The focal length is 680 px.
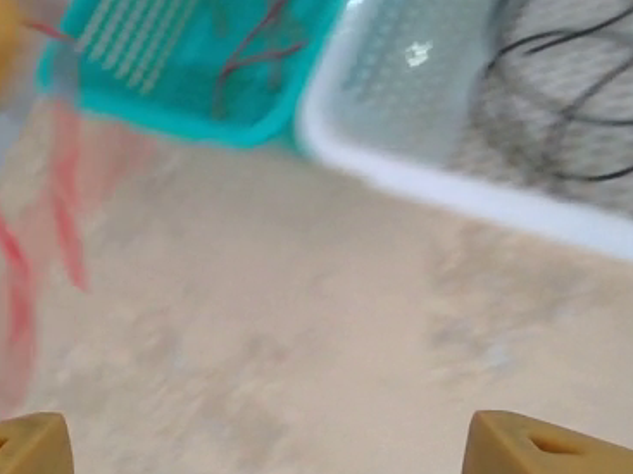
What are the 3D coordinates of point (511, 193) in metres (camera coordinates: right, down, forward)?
(0.085, -0.019, 0.304)

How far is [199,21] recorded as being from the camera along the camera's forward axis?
23.45 inches

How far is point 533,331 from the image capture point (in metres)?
0.383

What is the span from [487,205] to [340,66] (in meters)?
0.126

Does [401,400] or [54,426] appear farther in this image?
[401,400]

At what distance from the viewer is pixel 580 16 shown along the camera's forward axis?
0.427 metres

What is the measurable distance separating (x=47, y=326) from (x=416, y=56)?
37.4cm

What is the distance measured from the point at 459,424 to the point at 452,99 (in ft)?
0.656

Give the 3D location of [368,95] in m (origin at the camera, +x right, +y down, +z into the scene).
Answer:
(0.030, -0.083, 0.396)

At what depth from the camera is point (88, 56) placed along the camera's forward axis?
0.537 m

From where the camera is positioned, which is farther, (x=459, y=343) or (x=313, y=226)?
(x=313, y=226)

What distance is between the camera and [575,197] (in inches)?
15.36

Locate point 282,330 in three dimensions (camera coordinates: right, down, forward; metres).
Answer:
(-0.024, 0.062, 0.456)

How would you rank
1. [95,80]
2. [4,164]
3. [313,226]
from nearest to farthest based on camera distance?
[313,226] < [95,80] < [4,164]

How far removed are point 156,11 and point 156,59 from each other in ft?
0.136

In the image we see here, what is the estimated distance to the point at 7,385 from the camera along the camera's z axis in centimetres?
56.0

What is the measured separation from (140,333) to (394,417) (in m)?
0.212

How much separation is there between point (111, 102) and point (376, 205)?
194mm

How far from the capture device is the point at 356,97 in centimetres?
39.0

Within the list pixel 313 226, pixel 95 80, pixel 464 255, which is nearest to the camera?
pixel 464 255

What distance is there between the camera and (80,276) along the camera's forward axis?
56.5cm

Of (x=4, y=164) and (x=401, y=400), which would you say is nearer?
(x=401, y=400)

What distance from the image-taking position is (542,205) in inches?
11.65
